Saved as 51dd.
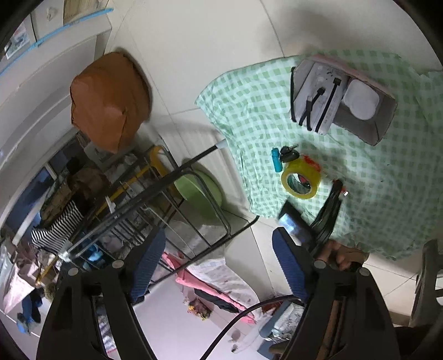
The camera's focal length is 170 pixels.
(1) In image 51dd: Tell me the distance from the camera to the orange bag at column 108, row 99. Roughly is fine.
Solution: 54 cm
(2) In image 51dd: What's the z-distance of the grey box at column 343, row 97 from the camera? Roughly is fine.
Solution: 16 cm
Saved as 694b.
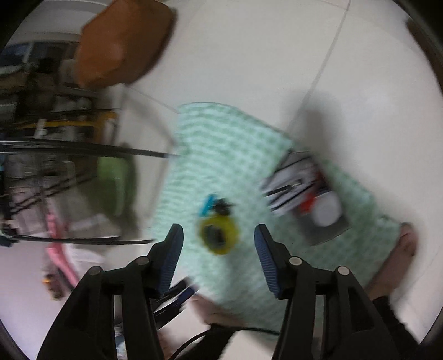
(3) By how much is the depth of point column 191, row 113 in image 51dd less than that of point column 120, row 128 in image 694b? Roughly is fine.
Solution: 19 cm
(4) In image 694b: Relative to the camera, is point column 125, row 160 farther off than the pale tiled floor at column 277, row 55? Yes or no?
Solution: Yes
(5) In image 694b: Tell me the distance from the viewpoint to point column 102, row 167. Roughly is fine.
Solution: 80 cm
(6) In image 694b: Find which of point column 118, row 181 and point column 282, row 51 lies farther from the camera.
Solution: Point column 118, row 181
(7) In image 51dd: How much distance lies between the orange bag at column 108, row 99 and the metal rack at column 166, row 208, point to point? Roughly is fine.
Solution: 79 cm
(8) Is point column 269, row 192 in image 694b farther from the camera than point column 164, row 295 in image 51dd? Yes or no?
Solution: No
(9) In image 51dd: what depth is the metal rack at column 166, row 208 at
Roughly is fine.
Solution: 113 cm
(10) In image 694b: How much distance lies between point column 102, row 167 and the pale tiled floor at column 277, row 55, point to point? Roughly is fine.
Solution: 97 cm
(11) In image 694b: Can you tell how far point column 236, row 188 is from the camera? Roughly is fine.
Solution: 45 cm
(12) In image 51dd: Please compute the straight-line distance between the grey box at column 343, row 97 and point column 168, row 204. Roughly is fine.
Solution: 112 cm
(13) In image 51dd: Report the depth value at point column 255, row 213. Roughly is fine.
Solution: 77 cm
